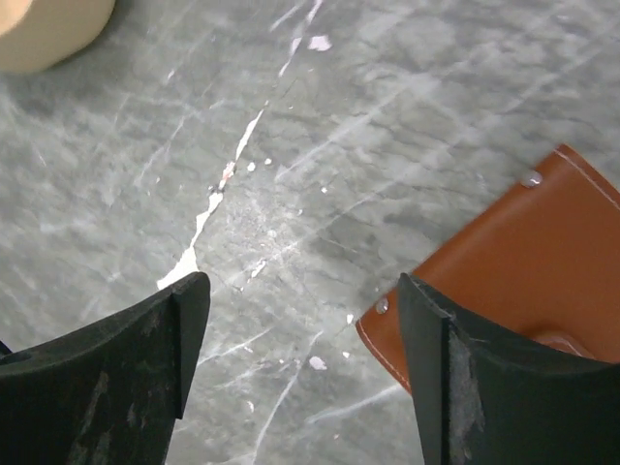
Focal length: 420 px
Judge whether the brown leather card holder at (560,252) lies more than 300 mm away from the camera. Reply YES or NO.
NO

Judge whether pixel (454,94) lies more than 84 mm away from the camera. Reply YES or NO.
YES

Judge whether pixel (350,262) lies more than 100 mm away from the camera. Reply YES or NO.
YES

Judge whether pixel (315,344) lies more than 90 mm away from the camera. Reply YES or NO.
YES

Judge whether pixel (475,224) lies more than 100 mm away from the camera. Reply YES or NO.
YES

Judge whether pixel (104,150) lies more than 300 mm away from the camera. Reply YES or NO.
NO

